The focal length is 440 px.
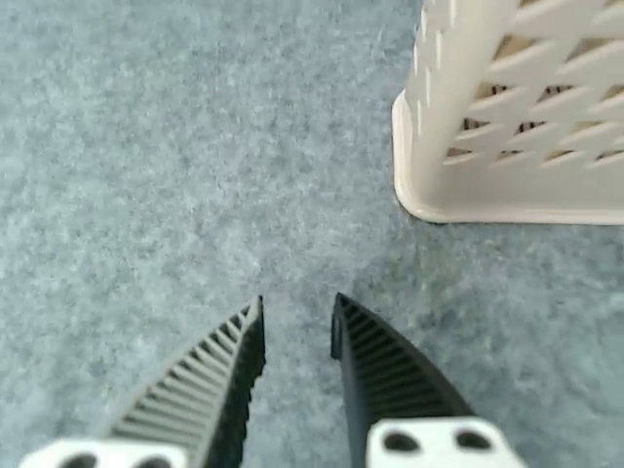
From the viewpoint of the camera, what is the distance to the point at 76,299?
7.52 inches

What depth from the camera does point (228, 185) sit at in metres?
0.204

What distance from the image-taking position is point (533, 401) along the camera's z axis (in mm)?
171

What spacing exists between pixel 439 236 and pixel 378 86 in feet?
0.260

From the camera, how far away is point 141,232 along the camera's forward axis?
0.652 ft

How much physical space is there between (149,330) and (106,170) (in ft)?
0.264

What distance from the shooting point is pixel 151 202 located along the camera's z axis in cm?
20.4

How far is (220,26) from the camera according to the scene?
238 mm

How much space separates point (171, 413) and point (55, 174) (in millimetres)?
170

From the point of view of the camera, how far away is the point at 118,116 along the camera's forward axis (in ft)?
0.727

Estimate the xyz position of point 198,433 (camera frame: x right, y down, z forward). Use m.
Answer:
(-0.019, 0.036, 0.079)

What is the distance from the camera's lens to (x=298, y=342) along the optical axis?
0.178 metres

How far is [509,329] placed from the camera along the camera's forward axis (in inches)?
7.00

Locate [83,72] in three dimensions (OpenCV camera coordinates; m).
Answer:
(-0.115, -0.083, 0.232)

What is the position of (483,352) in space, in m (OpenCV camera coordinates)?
(0.071, 0.048, 0.176)

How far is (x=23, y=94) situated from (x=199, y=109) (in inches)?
3.68

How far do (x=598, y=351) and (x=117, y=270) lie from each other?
20.1 centimetres

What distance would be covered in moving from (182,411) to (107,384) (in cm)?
11.4
